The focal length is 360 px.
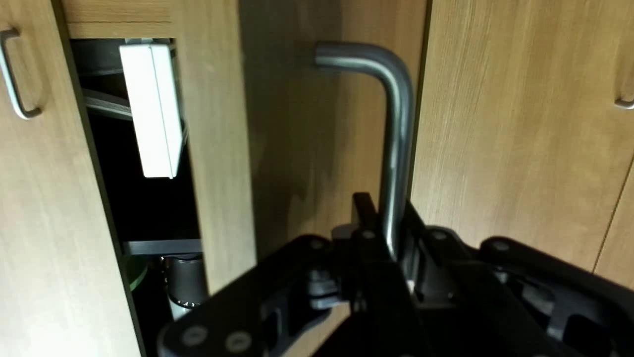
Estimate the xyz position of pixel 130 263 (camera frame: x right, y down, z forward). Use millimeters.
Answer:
(-310, 139, 598)

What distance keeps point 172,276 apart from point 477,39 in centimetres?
59.0

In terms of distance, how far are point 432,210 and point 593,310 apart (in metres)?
0.475

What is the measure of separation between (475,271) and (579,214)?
608 millimetres

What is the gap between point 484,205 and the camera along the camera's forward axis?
0.562m

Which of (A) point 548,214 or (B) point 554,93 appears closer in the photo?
(B) point 554,93

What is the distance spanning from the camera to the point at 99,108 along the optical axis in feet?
1.624

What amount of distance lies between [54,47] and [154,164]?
0.579 ft

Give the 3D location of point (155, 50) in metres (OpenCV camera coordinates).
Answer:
(-0.210, -0.165, 0.470)

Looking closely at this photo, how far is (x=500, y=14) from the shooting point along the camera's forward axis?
0.456 metres

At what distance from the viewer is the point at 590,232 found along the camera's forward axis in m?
0.594

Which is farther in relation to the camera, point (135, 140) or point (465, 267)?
point (135, 140)

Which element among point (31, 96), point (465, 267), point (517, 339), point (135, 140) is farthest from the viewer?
point (135, 140)

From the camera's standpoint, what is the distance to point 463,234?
1.902 feet

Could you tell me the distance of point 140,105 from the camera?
1.553 ft

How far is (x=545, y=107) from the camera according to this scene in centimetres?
50.9

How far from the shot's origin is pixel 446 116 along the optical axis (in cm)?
50.3
